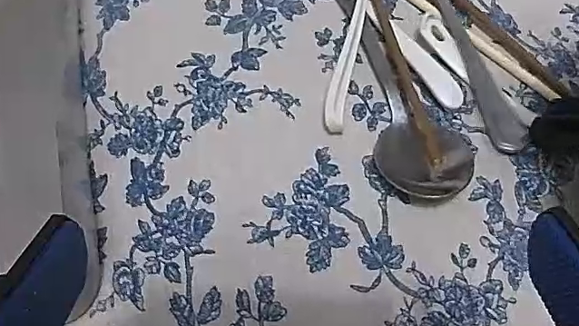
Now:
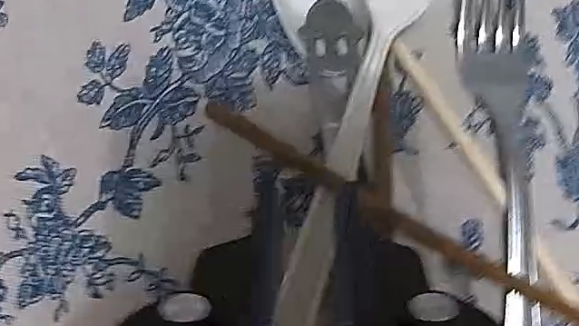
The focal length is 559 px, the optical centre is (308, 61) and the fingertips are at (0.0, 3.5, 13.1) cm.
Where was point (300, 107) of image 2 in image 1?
[332, 8]
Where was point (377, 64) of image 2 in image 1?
out of view
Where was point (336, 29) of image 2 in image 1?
out of view
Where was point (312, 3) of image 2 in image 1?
out of view
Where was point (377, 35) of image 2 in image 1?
out of view
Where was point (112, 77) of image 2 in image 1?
[224, 12]
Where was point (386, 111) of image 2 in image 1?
[379, 2]
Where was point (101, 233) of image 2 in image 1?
[238, 81]
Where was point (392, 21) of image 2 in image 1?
out of view
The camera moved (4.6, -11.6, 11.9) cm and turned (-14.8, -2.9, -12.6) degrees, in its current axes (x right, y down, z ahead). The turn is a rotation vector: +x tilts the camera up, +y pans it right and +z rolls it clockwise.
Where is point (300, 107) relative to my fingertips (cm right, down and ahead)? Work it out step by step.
Same point in image 1: (332, 8)
Lens distortion: small
With the camera's turn undone = (332, 8) rotated by (14.8, 2.9, 12.6) degrees = (391, -134)
Disparity in y = -134 - 107 = -241 px
Pixels from centre = -134 - 61 = -195 px
Depth = (focal length · move down - pixels from centre · move ahead) / disparity = (559 · (-11.6) - (-195) · 11.9) / (-241) = (-6484.4 - (-2320.5)) / (-241) = -4163.9 / (-241) = 17.3 cm
Right of the camera = (x - centre x) · depth / focal length = (300 - 308) · 17.3 / 559 = -0.2 cm
Down from the camera = (y - centre y) · depth / focal length = (107 - 61) · 17.3 / 559 = 1.4 cm
Offset = (right, down, depth) - fingertips = (-0.2, 1.4, 17.3) - (0.0, 3.5, 13.1) = (-0.2, -2.1, 4.2) cm
Would closing now pinch that exact spot? no
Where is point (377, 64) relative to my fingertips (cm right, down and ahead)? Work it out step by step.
Same point in image 1: out of view, so can't triangulate
Estimated depth ≈ 17.1 cm
Right of the camera = (x - centre x) · depth / focal length = (377 - 308) · 17.1 / 559 = 2.1 cm
Down from the camera = (y - centre y) · depth / focal length = (64 - 61) · 17.1 / 559 = 0.1 cm
Offset = (right, down, depth) - fingertips = (2.1, 0.1, 17.1) - (0.0, 3.5, 13.1) = (2.1, -3.4, 4.0) cm
Would closing now pinch that exact spot? no
